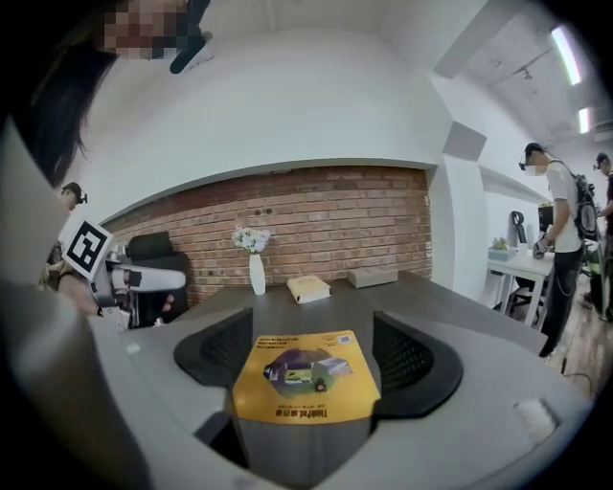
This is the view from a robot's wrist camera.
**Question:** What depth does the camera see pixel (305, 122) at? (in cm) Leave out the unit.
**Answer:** 63.2

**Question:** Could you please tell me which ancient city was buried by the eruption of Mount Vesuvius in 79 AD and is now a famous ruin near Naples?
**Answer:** Pompeii

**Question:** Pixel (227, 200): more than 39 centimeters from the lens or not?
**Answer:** yes

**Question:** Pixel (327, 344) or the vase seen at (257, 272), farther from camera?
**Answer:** vase seen at (257, 272)

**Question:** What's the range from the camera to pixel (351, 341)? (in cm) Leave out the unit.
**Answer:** 33.4

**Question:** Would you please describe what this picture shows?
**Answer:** A wide-angle view shows a flat yellow printed item between two dark gripper fingers over a table, with a vase of flowers and a brick wall behind it and people standing in the room.

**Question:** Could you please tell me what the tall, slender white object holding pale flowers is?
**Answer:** It is a vase.

